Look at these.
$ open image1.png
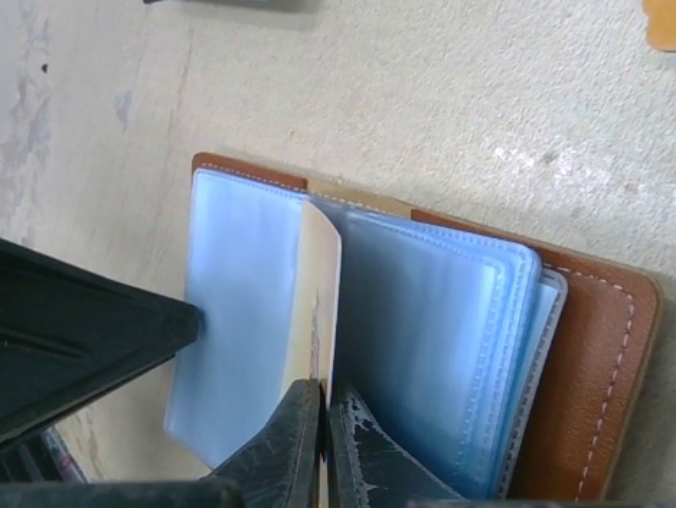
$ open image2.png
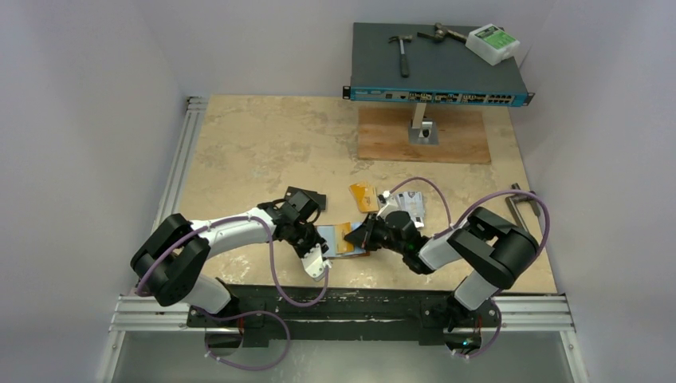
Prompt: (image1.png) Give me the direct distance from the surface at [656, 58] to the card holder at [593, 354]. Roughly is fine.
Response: 53 millimeters

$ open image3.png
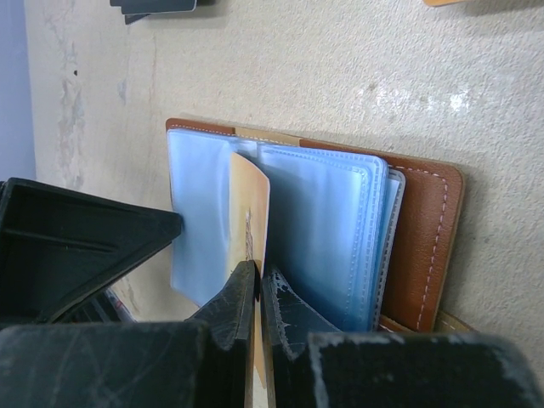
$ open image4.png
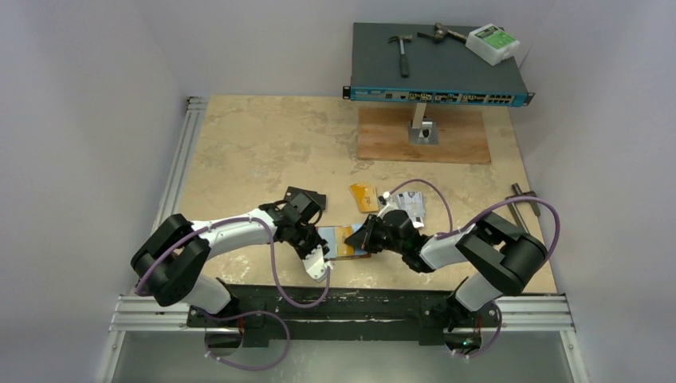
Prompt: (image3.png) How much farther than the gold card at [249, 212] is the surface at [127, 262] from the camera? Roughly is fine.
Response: 32 millimeters

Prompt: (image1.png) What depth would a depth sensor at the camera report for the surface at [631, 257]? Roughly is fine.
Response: 113 millimeters

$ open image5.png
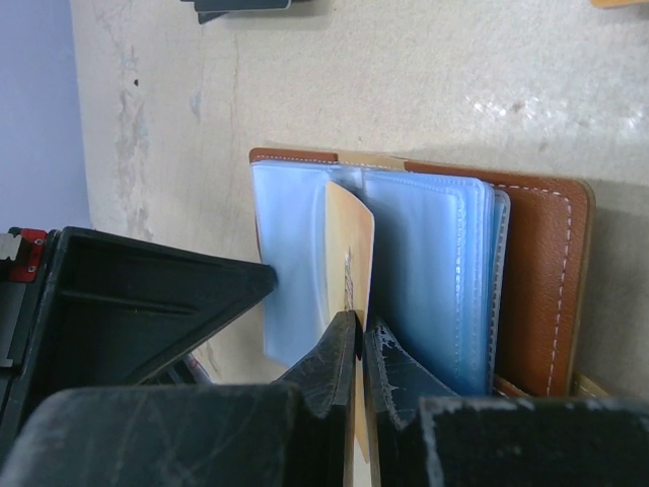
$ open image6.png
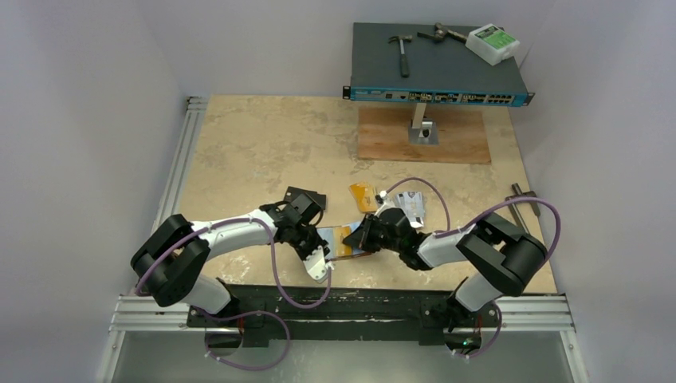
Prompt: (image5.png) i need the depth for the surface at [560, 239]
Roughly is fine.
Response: 97 millimeters

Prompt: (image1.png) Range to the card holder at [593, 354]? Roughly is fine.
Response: 110 millimeters

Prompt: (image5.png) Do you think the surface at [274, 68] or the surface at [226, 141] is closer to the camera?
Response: the surface at [274, 68]

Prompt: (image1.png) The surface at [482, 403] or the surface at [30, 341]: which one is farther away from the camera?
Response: the surface at [30, 341]

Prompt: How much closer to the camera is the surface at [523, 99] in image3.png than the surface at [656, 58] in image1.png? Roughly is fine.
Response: 23 millimeters

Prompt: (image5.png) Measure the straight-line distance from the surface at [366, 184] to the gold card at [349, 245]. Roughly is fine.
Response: 22 millimeters

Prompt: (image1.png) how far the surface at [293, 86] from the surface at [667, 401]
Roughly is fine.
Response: 131 millimeters

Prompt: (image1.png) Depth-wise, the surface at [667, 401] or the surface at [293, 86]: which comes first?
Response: the surface at [667, 401]

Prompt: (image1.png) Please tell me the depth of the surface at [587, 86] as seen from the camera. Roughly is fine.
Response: 121 millimeters

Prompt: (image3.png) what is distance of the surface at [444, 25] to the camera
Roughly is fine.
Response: 100 millimeters

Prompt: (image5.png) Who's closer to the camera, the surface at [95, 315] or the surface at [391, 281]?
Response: the surface at [391, 281]

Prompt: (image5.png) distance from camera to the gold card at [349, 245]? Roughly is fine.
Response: 150 millimeters

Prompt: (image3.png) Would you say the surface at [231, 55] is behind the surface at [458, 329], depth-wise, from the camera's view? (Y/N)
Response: Y

